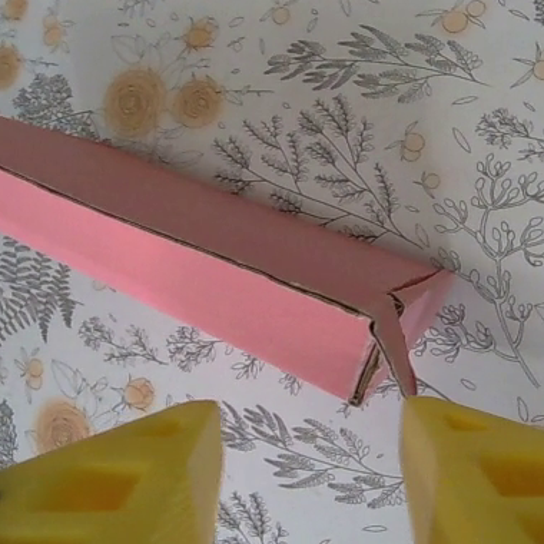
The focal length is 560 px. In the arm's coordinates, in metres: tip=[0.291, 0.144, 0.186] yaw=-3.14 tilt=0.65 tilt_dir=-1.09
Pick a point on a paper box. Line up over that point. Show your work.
Paper box: pixel (321, 304)
Where the gripper would land: (362, 386)
Offset right in the picture ≈ -0.008 m
Offset up in the picture ≈ 0.019 m
Picture right, in the arm's axes = (cos(yaw), sin(yaw)) = (cos(-3.14), sin(-3.14)) = (-1.000, -0.002)
Picture up, in the arm's axes = (-sin(yaw), cos(yaw)) = (0.002, -1.000)
Move = offset right · picture right + offset up · picture up = -0.008 · (-1.000, -0.002) + 0.019 · (0.002, -1.000) = (0.008, -0.019) m
Goal = tip + move = (0.291, 0.144) + (0.008, -0.019) = (0.299, 0.125) m
Length of the move = √(0.008² + (-0.019)²) = 0.021 m
Lined up to begin with (within 0.02 m)? 0.021 ≥ 0.02, so no
